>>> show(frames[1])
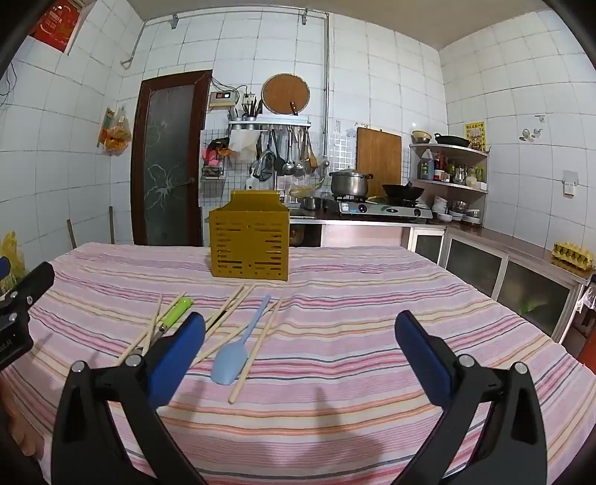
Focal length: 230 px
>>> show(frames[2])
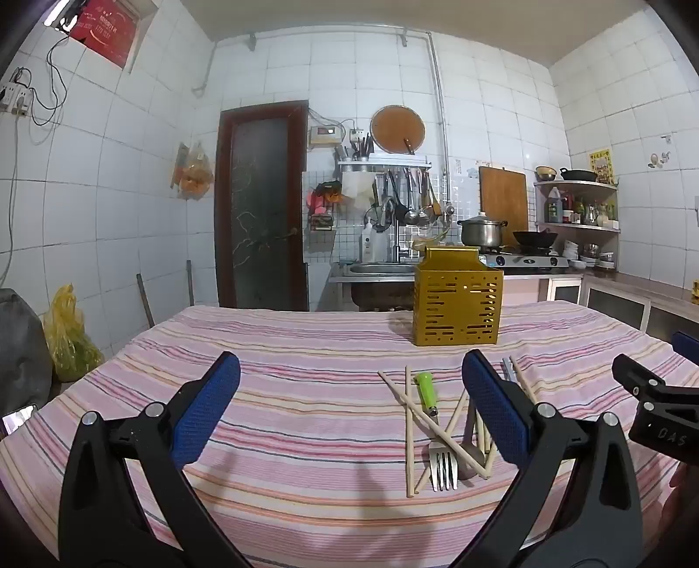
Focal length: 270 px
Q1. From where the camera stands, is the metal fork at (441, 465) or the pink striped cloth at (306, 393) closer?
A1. Closer: the metal fork

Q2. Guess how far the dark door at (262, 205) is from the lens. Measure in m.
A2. Maybe 1.69 m.

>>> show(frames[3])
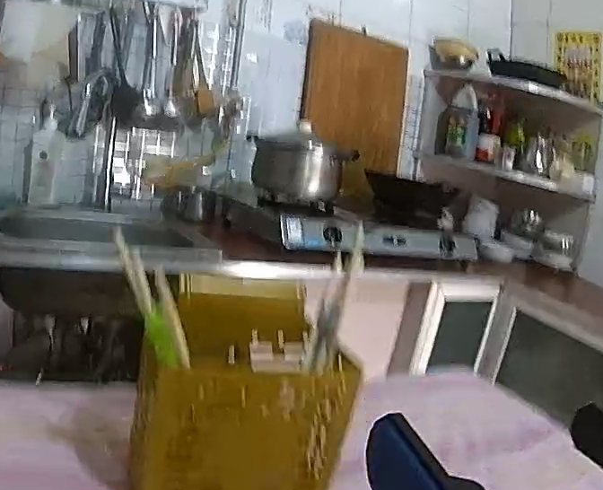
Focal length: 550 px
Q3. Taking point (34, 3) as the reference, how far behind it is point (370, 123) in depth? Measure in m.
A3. Just about 0.75 m.

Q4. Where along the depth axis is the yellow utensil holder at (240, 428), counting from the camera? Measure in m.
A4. It's about 0.37 m away.

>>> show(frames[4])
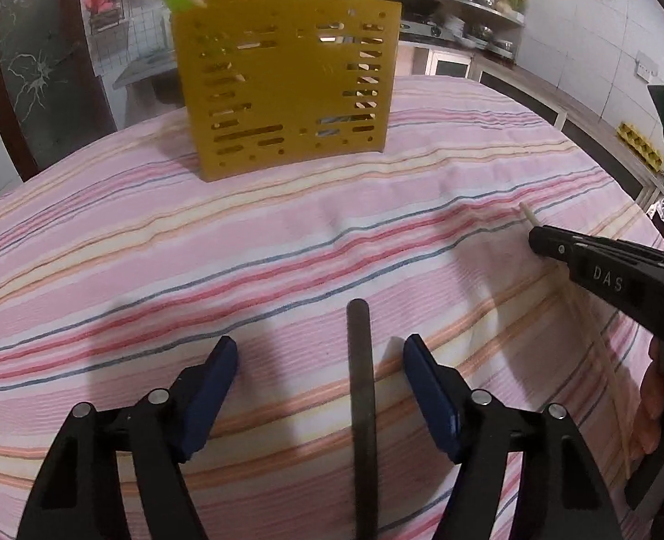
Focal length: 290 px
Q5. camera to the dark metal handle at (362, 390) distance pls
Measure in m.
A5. 0.11 m or so.

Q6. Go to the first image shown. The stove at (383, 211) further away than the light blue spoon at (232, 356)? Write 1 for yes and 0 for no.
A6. 1

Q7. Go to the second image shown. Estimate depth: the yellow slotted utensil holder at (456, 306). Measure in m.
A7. Depth: 0.42 m.

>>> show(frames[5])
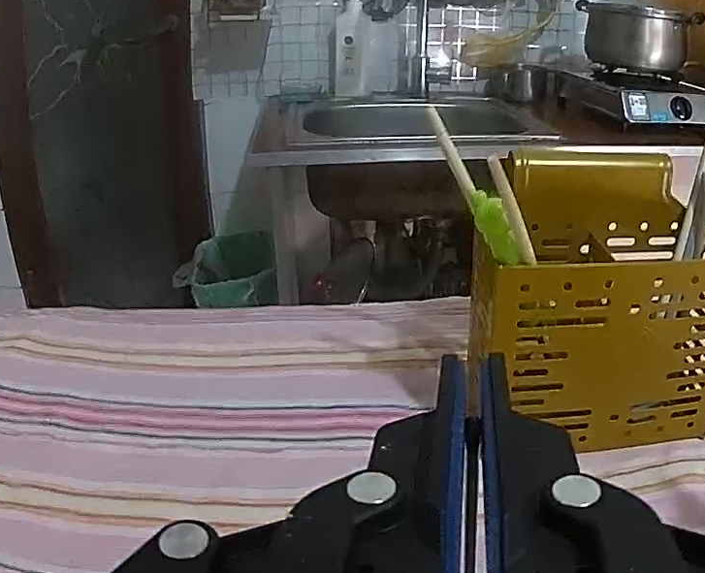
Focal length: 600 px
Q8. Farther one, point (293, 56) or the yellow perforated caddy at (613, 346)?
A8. Point (293, 56) is more distant.

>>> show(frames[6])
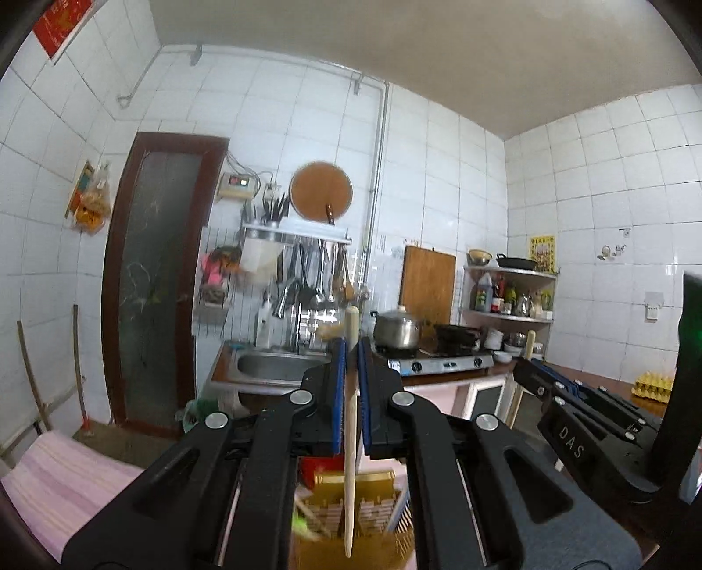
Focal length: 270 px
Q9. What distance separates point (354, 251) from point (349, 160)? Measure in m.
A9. About 0.58 m apart.

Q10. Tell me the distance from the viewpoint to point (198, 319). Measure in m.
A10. Roughly 1.30 m.

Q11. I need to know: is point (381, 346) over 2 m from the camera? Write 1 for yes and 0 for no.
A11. 0

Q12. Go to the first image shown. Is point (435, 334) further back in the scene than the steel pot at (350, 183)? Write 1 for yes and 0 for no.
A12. 0

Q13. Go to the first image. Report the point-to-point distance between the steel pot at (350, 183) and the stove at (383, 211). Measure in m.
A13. Straight line: 0.27 m.

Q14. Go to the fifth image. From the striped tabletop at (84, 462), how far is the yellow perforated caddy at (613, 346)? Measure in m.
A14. Straight line: 0.32 m.

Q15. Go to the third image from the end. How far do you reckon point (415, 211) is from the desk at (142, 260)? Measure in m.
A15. approx 0.17 m

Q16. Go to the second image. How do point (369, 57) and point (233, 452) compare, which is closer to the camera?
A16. Point (233, 452) is nearer the lens.

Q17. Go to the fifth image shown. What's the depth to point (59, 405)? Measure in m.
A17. About 0.38 m from the camera.

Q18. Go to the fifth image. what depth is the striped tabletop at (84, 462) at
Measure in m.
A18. 0.33 m or so.

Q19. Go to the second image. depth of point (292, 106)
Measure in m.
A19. I'd estimate 1.57 m.

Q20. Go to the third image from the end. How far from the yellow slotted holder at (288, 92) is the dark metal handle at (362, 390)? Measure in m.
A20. I'd say 0.18 m.

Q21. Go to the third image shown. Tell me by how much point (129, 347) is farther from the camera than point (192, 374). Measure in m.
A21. Close to 1.14 m.

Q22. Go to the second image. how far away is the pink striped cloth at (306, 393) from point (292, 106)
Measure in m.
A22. Best guess: 1.87 m.

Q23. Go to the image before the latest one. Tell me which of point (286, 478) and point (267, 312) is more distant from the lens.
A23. Point (267, 312), it's more distant.

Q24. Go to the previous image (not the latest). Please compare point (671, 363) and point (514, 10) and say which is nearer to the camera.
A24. Point (671, 363) is closest.

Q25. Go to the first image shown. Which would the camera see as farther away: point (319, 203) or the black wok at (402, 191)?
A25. Point (319, 203).

